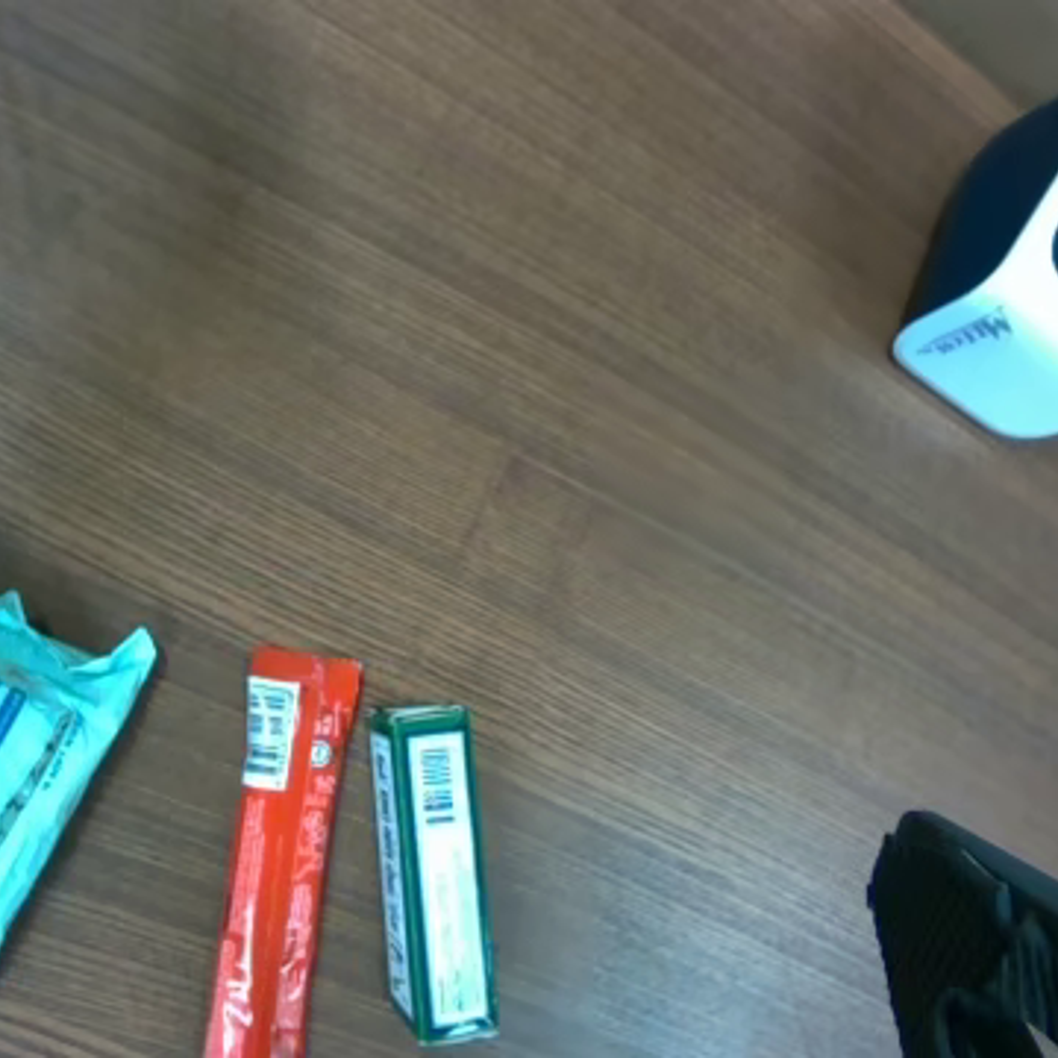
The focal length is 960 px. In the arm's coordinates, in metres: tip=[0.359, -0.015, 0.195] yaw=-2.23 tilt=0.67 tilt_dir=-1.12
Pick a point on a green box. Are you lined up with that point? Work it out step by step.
Green box: pixel (442, 956)
Where the gripper would land, going straight down: (177, 725)
Offset right in the picture ~ 0.072 m
Offset up in the picture ~ -0.064 m
Picture right, in the arm's axes = (cos(yaw), sin(yaw)) = (cos(-2.23), sin(-2.23)) = (-0.612, -0.790)
Picture up, in the arm's axes = (-sin(yaw), cos(yaw)) = (0.790, -0.612)
Move = offset right * picture right + offset up * picture up = 0.072 * (-0.612, -0.790) + (-0.064) * (0.790, -0.612) = (-0.095, -0.018) m
Target = tip + move = (0.359, -0.015) + (-0.095, -0.018) = (0.264, -0.033) m
Length of the move = sqrt((-0.095)**2 + (-0.018)**2) = 0.097 m
Lined up (within 0.02 m)? 0.097 >= 0.02, so no
